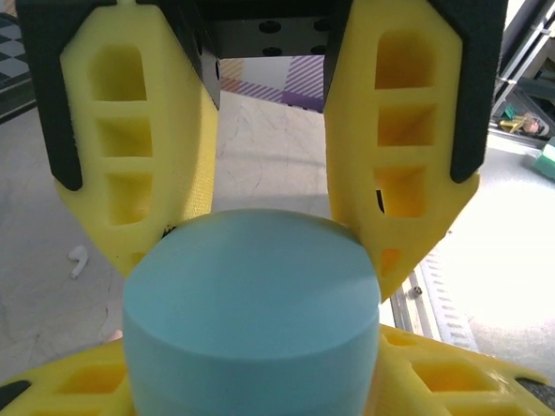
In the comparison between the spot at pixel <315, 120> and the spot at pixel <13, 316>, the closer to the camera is the spot at pixel <13, 316>.
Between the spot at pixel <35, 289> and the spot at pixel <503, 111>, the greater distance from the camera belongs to the spot at pixel <503, 111>.
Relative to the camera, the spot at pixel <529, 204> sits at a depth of 0.62 meters.
